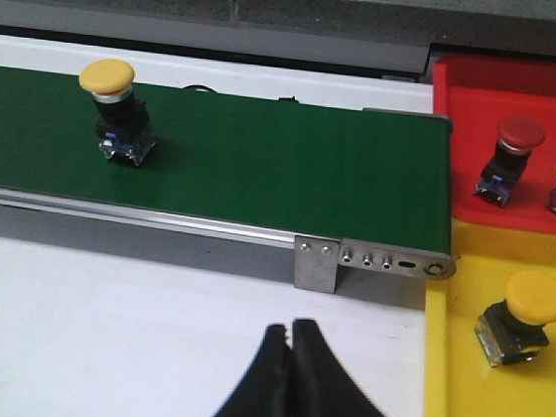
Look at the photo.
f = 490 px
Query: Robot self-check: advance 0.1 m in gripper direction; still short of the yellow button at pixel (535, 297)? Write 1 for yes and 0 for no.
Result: 1
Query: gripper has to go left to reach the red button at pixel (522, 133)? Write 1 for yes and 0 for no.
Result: 0
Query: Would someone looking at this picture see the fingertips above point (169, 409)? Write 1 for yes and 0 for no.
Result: 1.
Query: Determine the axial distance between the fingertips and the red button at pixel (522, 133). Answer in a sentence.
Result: Counting only the direction the gripper points, the red button at pixel (522, 133) is ahead of the jaw tips by 30.5 cm.
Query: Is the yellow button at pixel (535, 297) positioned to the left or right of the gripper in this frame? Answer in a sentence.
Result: To grasp the yellow button at pixel (535, 297), the jaws have to slide right.
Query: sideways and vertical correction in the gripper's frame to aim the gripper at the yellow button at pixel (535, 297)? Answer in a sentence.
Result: To center the yellow button at pixel (535, 297) on the tool axis, the gripper moves 14.9 cm to the right and 7.6 cm down.
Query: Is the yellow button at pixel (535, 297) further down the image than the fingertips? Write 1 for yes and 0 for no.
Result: 0.
